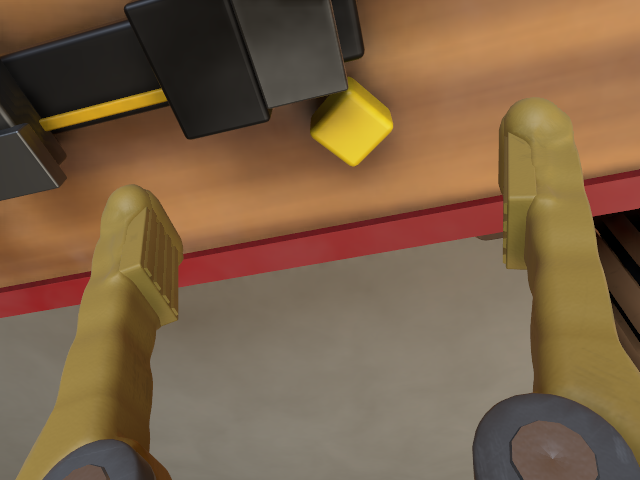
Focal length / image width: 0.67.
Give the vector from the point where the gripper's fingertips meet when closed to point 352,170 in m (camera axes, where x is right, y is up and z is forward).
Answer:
(0.014, 0.016, 0.075)

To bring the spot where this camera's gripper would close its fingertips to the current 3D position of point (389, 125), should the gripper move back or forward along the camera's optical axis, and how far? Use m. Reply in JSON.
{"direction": "forward", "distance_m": 0.041}

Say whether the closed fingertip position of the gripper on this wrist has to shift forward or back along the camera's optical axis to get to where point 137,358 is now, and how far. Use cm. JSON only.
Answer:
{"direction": "back", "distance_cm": 3.8}

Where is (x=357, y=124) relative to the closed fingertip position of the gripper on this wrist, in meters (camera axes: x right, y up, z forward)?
(0.014, 0.029, 0.040)

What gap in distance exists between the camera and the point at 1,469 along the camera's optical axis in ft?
7.965

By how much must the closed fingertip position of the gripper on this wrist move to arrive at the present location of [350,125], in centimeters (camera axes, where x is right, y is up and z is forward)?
(1.1, 2.9, 4.1)

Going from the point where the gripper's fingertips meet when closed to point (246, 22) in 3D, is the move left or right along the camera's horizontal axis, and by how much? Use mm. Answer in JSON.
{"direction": "left", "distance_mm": 24}

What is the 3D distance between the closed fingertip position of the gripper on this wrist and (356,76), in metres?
0.069

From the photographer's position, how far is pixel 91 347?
90 millimetres

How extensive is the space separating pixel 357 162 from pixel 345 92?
0.031 m

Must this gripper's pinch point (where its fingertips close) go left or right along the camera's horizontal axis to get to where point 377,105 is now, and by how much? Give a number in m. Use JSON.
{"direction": "right", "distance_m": 0.022}

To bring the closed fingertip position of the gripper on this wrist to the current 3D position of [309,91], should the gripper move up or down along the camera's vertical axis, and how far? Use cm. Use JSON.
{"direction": "up", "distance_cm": 3.4}

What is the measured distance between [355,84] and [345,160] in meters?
0.031

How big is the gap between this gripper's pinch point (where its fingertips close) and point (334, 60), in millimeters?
44

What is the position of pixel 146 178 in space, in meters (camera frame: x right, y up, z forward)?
(-0.085, 0.030, 0.214)

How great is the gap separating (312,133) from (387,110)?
3.3cm

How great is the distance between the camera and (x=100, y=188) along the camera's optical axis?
0.716 ft

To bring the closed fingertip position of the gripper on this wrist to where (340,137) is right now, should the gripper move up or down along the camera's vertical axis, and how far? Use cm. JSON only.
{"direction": "up", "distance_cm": 2.5}

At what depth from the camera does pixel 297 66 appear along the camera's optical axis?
147mm

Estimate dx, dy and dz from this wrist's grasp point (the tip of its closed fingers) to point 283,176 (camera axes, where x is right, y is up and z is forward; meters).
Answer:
(-0.019, 0.013, 0.078)
